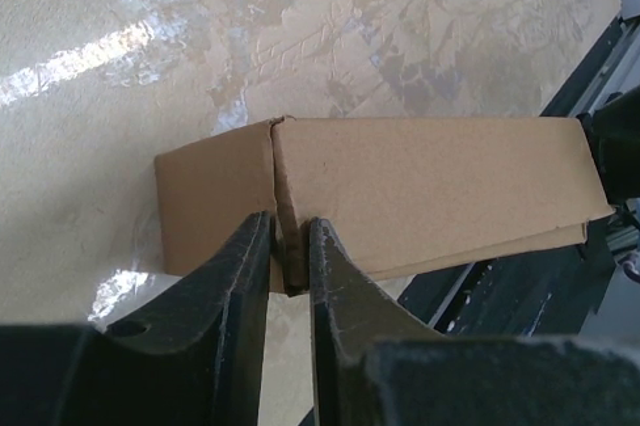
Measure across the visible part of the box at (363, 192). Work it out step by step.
Actual span ≈ 20.3 cm
Opposite edges: (162, 226), (590, 155)
Apparent span = √((590 − 162)² + (226 − 155)²) = 434 px
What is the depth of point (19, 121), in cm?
18.8
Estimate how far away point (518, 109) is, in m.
0.419
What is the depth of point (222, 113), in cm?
24.3
